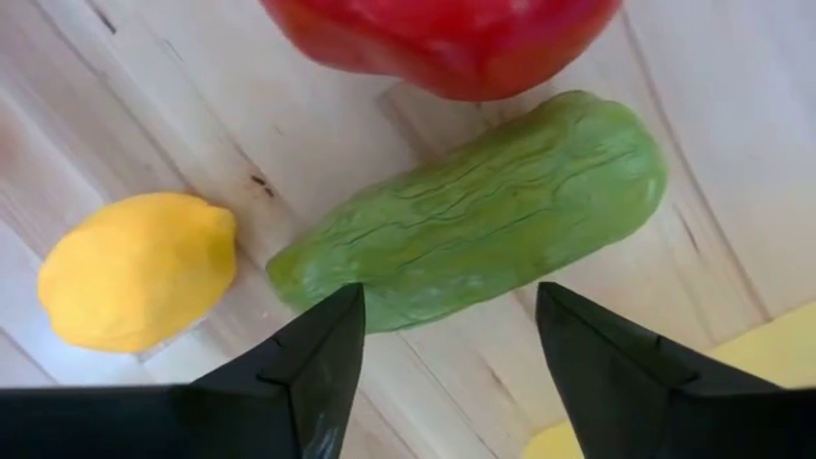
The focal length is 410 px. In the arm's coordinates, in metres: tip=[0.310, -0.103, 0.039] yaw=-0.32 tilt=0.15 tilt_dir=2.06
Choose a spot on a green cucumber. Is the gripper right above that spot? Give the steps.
Green cucumber: pixel (472, 218)
Where the gripper would land: (454, 287)
Offset right in the image ≈ 0.005 m
Offset up in the image ≈ 0.021 m
Image right, in the arm's axes = (cos(yaw), sin(yaw)) = (cos(-0.32), sin(-0.32)) = (0.949, -0.315)
Image up, in the arm's axes = (-sin(yaw), cos(yaw)) = (0.315, 0.949)
Move = offset right * image right + offset up * image up = 0.005 * (0.949, -0.315) + 0.021 * (0.315, 0.949) = (0.011, 0.018) m
Goal = tip + move = (0.310, -0.103) + (0.011, 0.018) = (0.321, -0.085) m
Length of the move = sqrt(0.011^2 + 0.018^2) = 0.021 m
Lined up (within 0.02 m)? 0.021 >= 0.02, so no
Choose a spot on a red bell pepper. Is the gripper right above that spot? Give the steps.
Red bell pepper: pixel (445, 31)
Where the gripper would land: (454, 287)
Offset right in the image ≈ -0.002 m
Offset up in the image ≈ 0.060 m
Image right, in the arm's axes = (cos(yaw), sin(yaw)) = (cos(-0.32), sin(-0.32)) = (0.949, -0.315)
Image up, in the arm's axes = (-sin(yaw), cos(yaw)) = (0.315, 0.949)
Move = offset right * image right + offset up * image up = -0.002 * (0.949, -0.315) + 0.060 * (0.315, 0.949) = (0.017, 0.058) m
Goal = tip + move = (0.310, -0.103) + (0.017, 0.058) = (0.327, -0.045) m
Length of the move = sqrt(0.017^2 + 0.058^2) = 0.060 m
Lined up (within 0.02 m)? 0.060 >= 0.02, so no
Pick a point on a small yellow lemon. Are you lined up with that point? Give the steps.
Small yellow lemon: pixel (134, 267)
Where the gripper would land: (454, 287)
Offset right in the image ≈ -0.095 m
Offset up in the image ≈ 0.005 m
Image right, in the arm's axes = (cos(yaw), sin(yaw)) = (cos(-0.32), sin(-0.32)) = (0.949, -0.315)
Image up, in the arm's axes = (-sin(yaw), cos(yaw)) = (0.315, 0.949)
Move = offset right * image right + offset up * image up = -0.095 * (0.949, -0.315) + 0.005 * (0.315, 0.949) = (-0.089, 0.035) m
Goal = tip + move = (0.310, -0.103) + (-0.089, 0.035) = (0.221, -0.068) m
Length of the move = sqrt((-0.089)^2 + 0.035^2) = 0.096 m
Lined up (within 0.02 m)? 0.096 >= 0.02, so no
